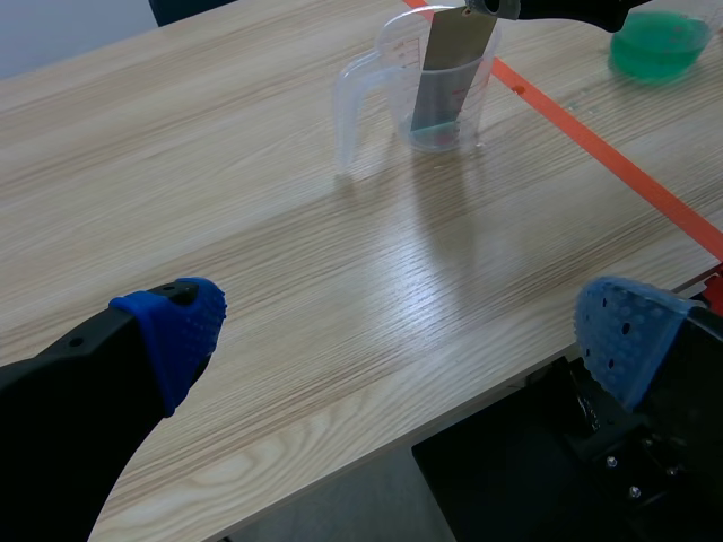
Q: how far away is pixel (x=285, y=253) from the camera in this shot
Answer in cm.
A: 34.2 cm
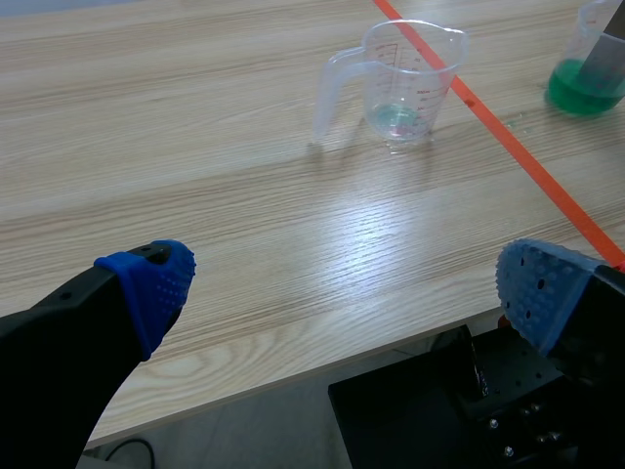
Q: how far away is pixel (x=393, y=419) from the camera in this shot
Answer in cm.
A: 45.5 cm
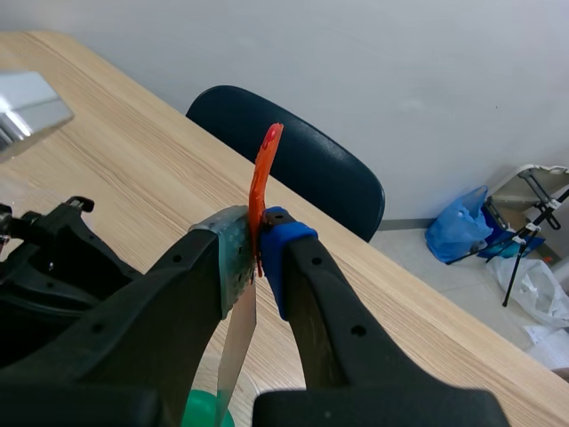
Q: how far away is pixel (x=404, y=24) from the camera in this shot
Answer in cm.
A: 99.3 cm
